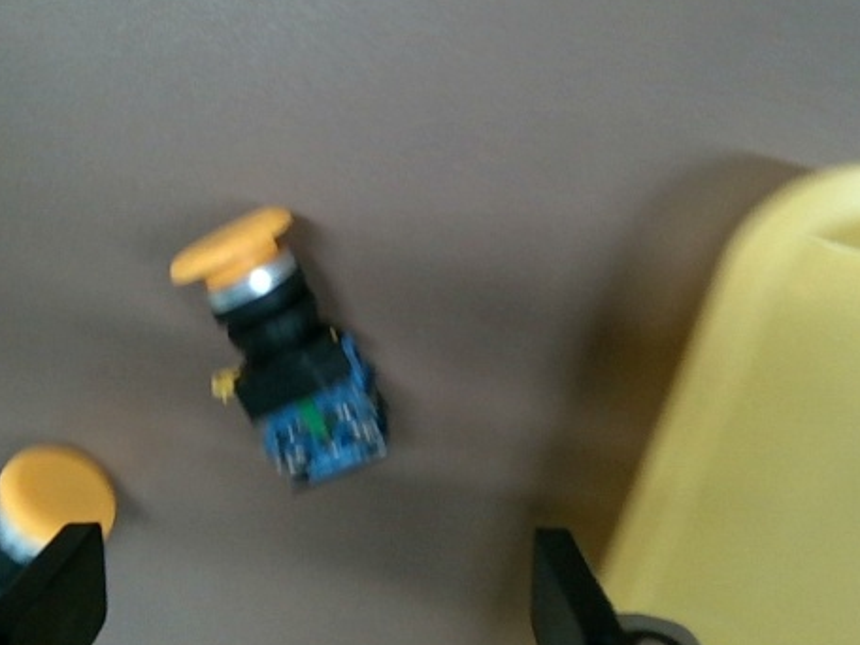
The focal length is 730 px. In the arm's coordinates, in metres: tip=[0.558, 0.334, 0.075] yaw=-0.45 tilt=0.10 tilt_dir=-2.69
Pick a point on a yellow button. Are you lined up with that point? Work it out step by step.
Yellow button: pixel (283, 363)
Where the gripper would land: (345, 457)
Error right in the image ≈ -0.016 m
Error up in the image ≈ 0.029 m
Image right, in the arm's axes = (cos(yaw), sin(yaw)) = (cos(-0.45), sin(-0.45)) = (0.900, -0.435)
Image up, in the arm's axes = (-sin(yaw), cos(yaw)) = (0.435, 0.900)
Move = error right × image right + error up × image up = -0.016 × (0.900, -0.435) + 0.029 × (0.435, 0.900) = (-0.002, 0.033) m
Goal = tip + move = (0.558, 0.334) + (-0.002, 0.033) = (0.556, 0.367) m
Length of the move = √((-0.002)² + 0.033²) = 0.033 m
Lined up (within 0.02 m)? 0.033 ≥ 0.02, so no
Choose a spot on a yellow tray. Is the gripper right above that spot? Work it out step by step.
Yellow tray: pixel (823, 447)
Where the gripper would land: (345, 457)
Error right in the image ≈ 0.150 m
Error up in the image ≈ -0.009 m
Image right, in the arm's axes = (cos(yaw), sin(yaw)) = (cos(-0.45), sin(-0.45)) = (0.900, -0.435)
Image up, in the arm's axes = (-sin(yaw), cos(yaw)) = (0.435, 0.900)
Move = error right × image right + error up × image up = 0.150 × (0.900, -0.435) + (-0.009) × (0.435, 0.900) = (0.131, -0.073) m
Goal = tip + move = (0.558, 0.334) + (0.131, -0.073) = (0.689, 0.261) m
Length of the move = √(0.131² + (-0.073)²) = 0.150 m
Lined up (within 0.02 m)? 0.150 ≥ 0.02, so no
